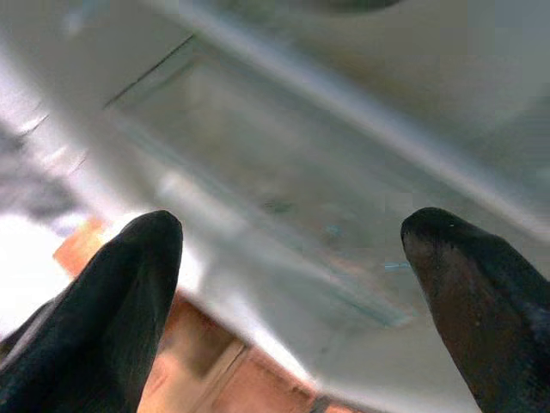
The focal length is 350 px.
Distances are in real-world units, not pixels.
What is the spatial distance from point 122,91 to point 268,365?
1.392 feet

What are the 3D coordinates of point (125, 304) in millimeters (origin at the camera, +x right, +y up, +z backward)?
(-27, -19, -64)

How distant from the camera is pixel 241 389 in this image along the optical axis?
518 millimetres

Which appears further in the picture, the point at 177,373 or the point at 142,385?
the point at 177,373

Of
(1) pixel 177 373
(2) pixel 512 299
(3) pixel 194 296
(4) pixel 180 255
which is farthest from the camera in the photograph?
(1) pixel 177 373

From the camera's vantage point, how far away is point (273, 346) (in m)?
0.486

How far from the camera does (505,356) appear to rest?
63 millimetres

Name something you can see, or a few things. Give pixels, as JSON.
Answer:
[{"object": "glass shelf", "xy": [283, 198]}]

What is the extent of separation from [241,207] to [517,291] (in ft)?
0.882

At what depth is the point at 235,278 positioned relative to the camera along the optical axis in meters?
0.514

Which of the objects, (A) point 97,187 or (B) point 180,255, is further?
(A) point 97,187

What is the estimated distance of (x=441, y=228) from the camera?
0.275 ft

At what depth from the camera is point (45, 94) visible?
30.3 centimetres

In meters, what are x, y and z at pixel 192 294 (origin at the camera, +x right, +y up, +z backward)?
(-0.119, -0.134, -0.505)

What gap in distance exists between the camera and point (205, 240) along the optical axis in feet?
1.738

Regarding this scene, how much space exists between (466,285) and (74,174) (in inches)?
16.53

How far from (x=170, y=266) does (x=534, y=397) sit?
0.256 feet

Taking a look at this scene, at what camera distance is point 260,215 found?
1.047 feet
